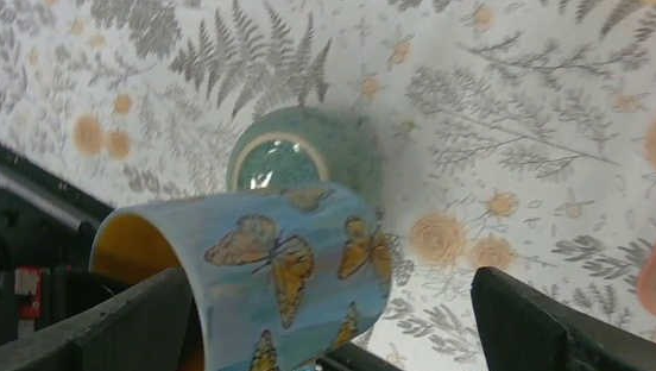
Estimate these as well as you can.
Seen from the camera, of the spot at (16, 226) and the spot at (540, 156) the further one is the spot at (16, 226).
Depth comparison of the spot at (37, 0) and the spot at (283, 51): the farther is the spot at (37, 0).
As the crow flies, the spot at (540, 156) to the spot at (283, 51) is 21.6 centimetres.
